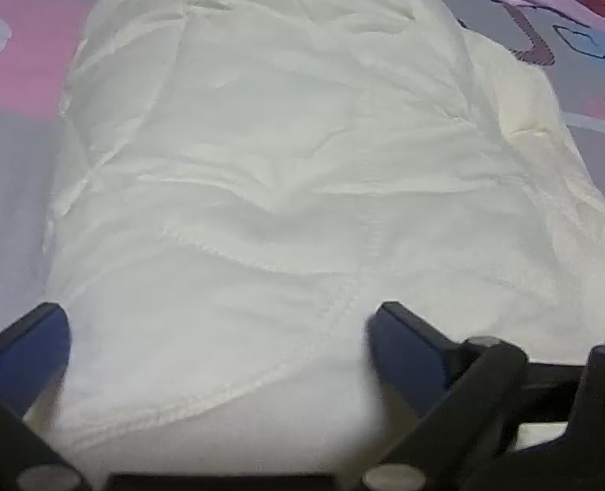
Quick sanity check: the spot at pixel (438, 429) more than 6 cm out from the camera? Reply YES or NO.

YES

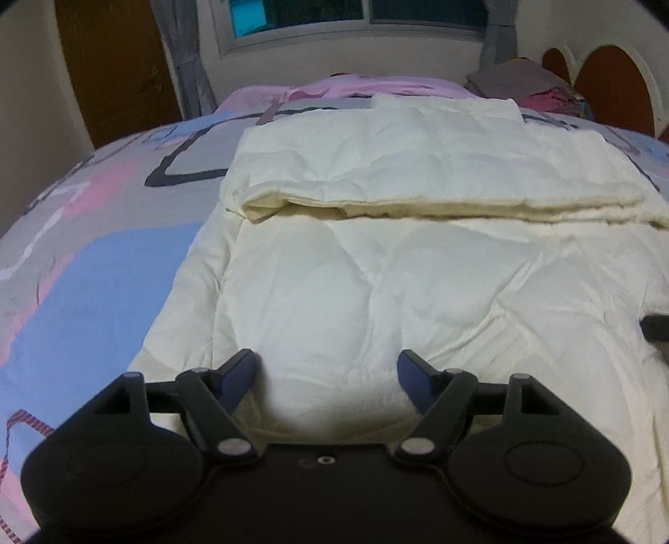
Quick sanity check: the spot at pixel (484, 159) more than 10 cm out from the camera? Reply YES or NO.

YES

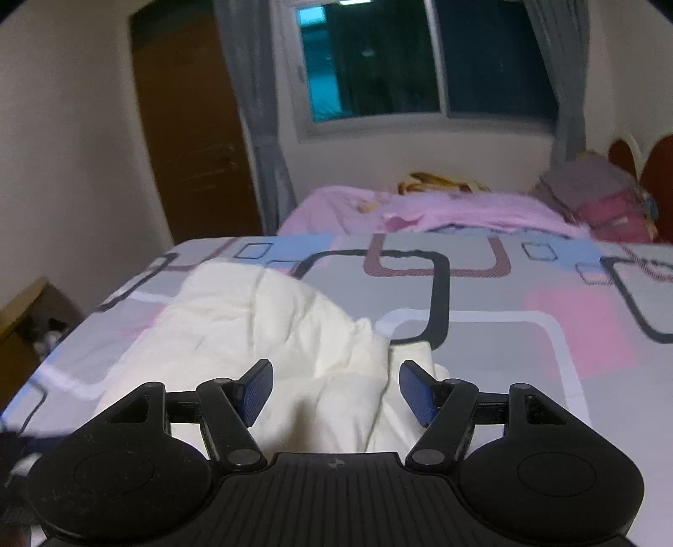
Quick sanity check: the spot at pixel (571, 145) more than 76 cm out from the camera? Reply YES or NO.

YES

